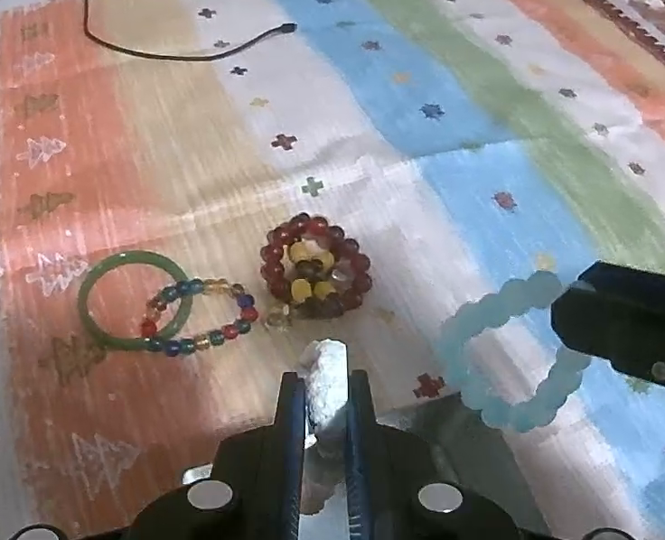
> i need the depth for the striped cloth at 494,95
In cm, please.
51.8 cm
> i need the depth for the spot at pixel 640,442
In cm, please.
30.3 cm
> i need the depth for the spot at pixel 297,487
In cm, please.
8.6 cm
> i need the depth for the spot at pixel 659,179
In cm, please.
48.6 cm
